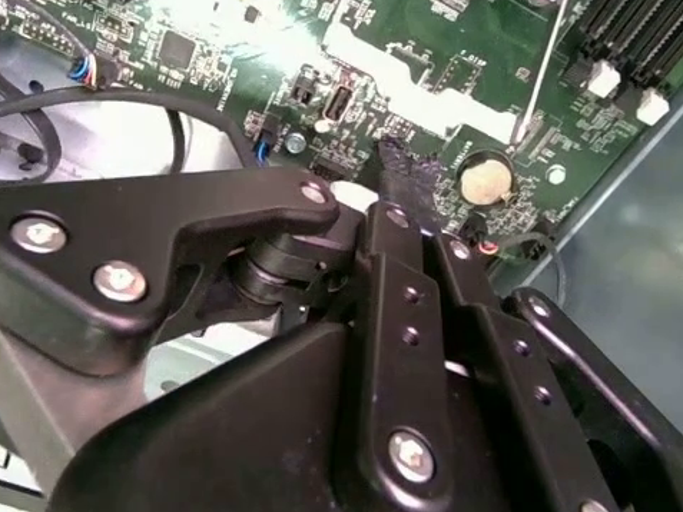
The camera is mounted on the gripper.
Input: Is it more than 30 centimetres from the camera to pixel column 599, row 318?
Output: No
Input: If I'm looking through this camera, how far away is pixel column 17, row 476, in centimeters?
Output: 21.3 centimetres
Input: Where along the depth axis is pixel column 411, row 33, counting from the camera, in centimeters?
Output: 18.8 centimetres
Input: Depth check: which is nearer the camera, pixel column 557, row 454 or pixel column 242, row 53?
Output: Pixel column 557, row 454
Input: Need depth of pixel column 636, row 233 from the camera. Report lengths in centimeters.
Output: 19.1 centimetres
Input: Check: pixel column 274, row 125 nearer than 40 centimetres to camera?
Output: Yes
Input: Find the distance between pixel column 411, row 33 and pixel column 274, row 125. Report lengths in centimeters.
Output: 6.0 centimetres
